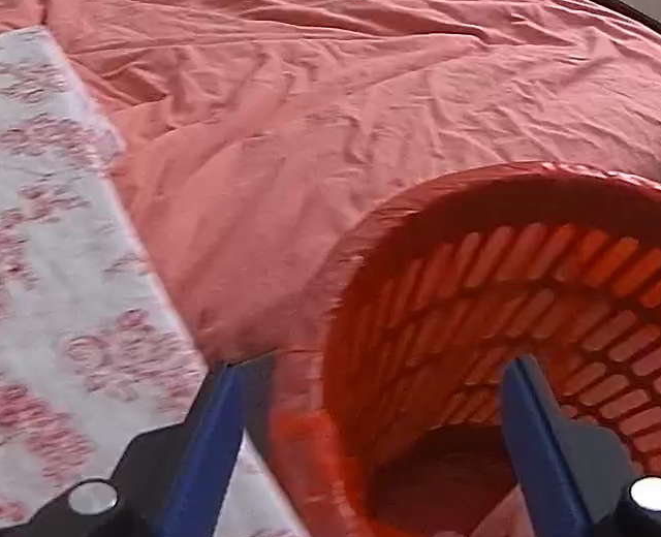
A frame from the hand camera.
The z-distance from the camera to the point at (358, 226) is 274 mm.
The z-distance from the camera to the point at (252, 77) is 811 mm.
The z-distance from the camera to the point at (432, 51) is 902 mm.
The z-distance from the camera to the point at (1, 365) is 201 mm.
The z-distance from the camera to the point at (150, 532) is 75 mm.
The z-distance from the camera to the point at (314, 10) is 979 mm.
